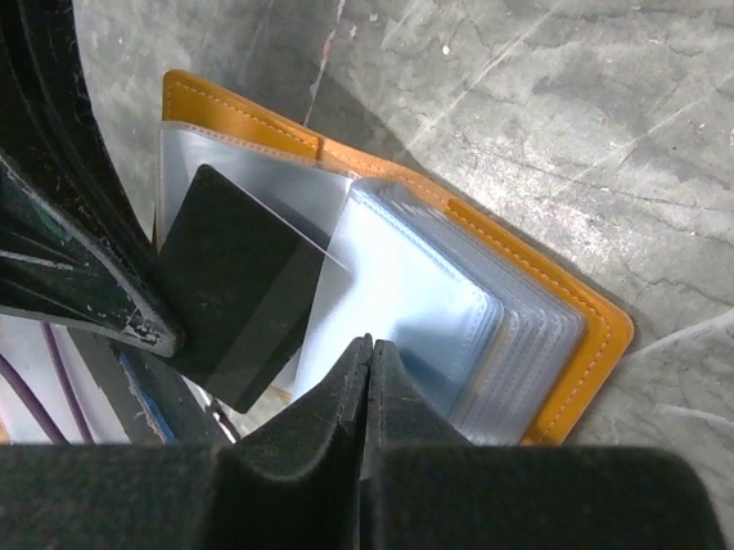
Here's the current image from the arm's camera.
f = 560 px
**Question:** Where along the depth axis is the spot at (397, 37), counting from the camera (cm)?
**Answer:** 15.6 centimeters

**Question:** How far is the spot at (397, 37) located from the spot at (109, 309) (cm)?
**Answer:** 12.6 centimeters

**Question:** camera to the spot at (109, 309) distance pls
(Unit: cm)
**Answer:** 18.9 centimeters

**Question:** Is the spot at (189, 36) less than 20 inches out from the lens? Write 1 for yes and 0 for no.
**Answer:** 1

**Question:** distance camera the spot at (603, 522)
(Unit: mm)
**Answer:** 30 millimeters

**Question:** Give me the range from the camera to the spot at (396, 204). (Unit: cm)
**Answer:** 14.9 centimeters

